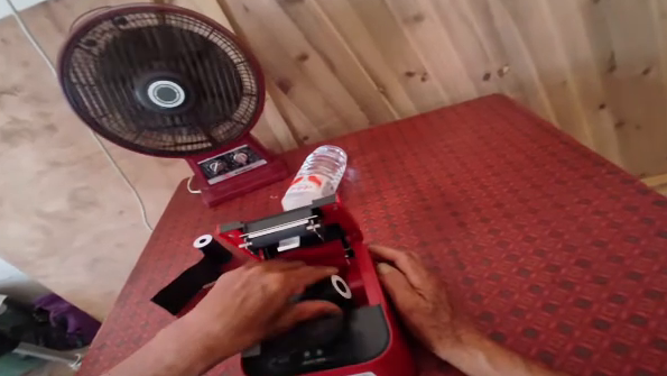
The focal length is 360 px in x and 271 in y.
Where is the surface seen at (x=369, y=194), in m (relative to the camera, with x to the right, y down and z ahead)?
(0.054, 0.015, 0.557)

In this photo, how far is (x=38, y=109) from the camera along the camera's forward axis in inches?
32.46

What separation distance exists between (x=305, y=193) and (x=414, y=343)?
29.0cm

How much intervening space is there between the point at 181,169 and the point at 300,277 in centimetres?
80.1

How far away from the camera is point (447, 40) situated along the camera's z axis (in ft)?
2.615

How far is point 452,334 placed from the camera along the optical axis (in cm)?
28.2

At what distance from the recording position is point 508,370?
0.836 ft

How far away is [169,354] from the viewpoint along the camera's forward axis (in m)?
0.229

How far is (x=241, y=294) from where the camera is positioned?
255mm

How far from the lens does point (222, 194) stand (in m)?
0.679

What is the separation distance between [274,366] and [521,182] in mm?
412

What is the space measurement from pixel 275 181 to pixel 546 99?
0.729 meters

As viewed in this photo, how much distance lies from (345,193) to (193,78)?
0.417 metres

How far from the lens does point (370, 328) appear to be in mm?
262

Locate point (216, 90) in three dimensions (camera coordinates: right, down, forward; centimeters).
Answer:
(-23.0, -25.0, 70.6)

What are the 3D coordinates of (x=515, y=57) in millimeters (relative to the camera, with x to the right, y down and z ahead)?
(410, -387, 846)

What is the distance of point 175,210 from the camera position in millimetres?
702

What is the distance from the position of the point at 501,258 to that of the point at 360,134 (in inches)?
17.75
